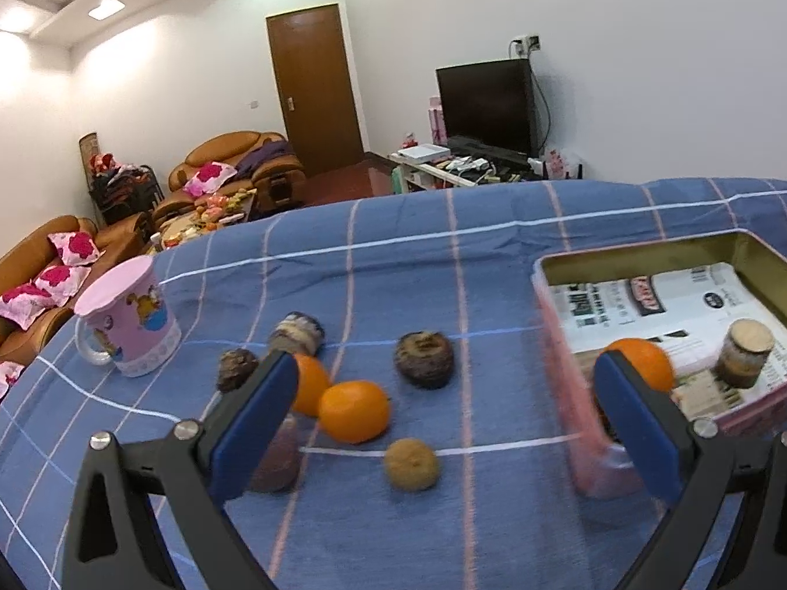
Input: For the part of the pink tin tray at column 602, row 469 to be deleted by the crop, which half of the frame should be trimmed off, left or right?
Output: right
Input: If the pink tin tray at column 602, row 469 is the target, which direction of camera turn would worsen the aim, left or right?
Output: left
